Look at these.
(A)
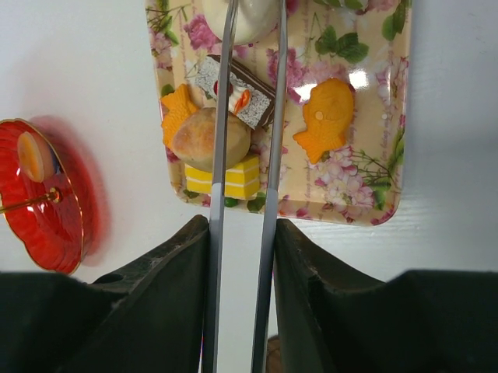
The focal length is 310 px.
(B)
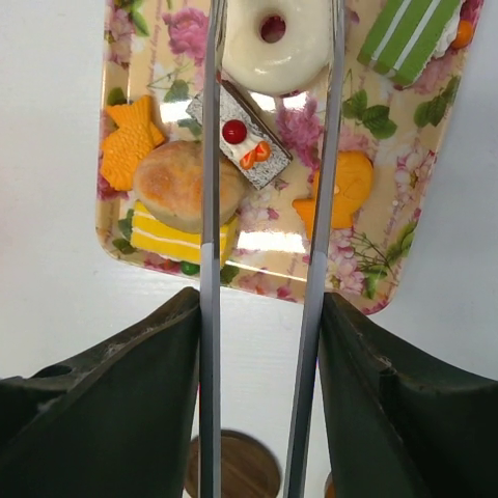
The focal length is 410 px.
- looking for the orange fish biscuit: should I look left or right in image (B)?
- left
